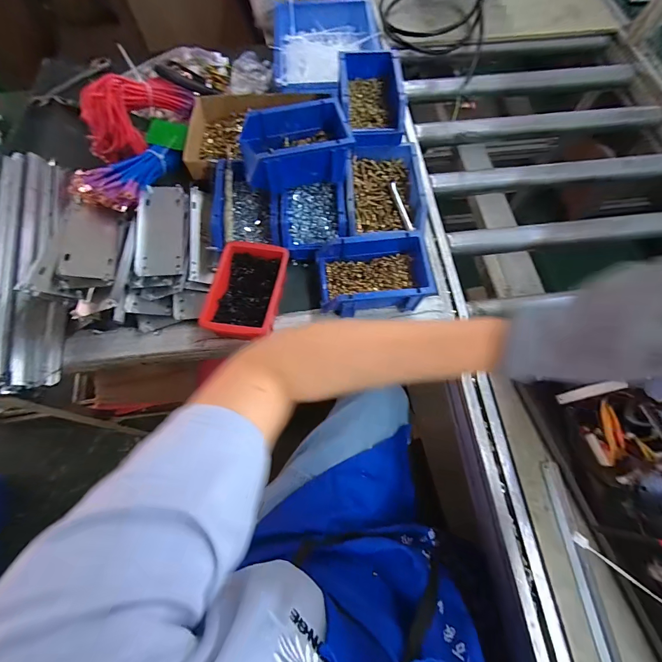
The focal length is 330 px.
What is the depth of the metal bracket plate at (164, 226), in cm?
51.9
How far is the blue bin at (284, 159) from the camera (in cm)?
49.7
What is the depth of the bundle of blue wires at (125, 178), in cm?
54.2
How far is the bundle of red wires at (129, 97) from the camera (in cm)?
58.0
